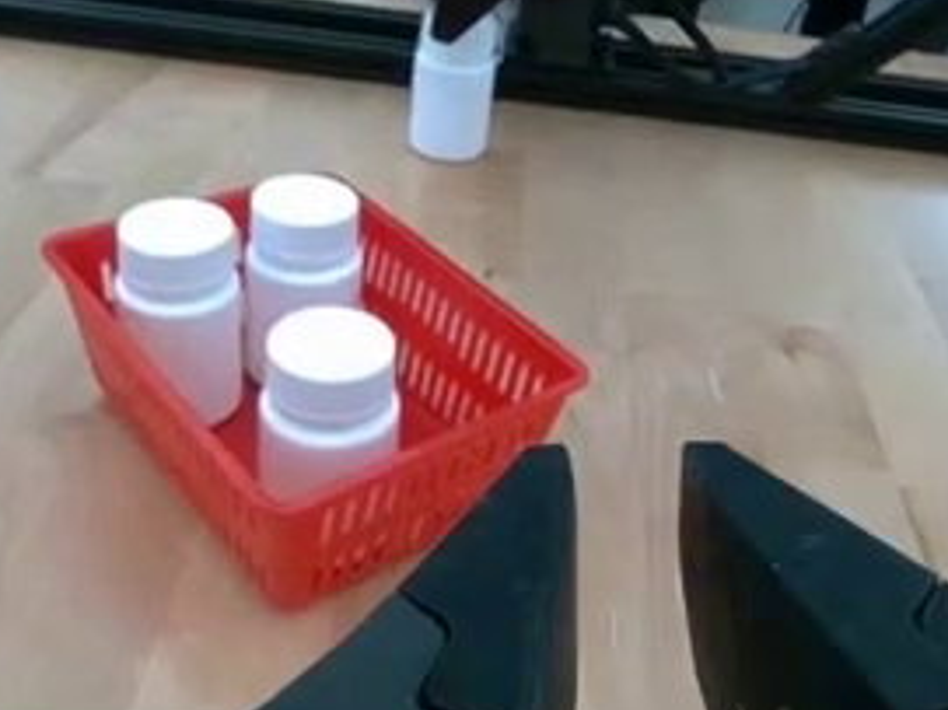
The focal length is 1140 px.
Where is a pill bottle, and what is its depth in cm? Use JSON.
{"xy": [180, 306], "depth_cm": 35.5}
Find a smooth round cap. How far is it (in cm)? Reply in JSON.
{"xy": [173, 236], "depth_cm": 35.5}
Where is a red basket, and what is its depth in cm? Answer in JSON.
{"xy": [491, 375], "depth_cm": 37.9}
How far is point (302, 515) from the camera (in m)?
0.296
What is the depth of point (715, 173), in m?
0.608
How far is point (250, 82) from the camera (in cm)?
63.6
